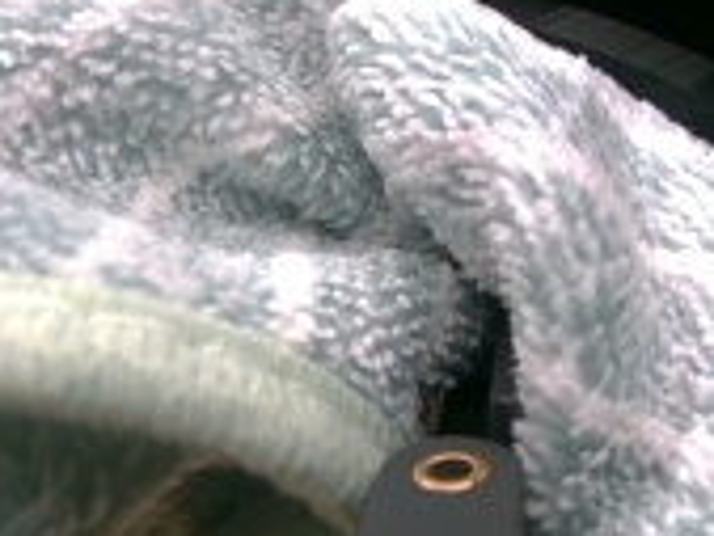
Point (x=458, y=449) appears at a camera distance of 7.8 centimetres.
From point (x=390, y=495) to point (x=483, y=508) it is 0.8 centimetres.
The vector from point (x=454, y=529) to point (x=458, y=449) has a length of 1.1 centimetres.
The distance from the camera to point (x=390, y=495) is 7.3 centimetres.
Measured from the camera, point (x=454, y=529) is 6.8 centimetres away.
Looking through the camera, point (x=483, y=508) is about 6.9 centimetres away.
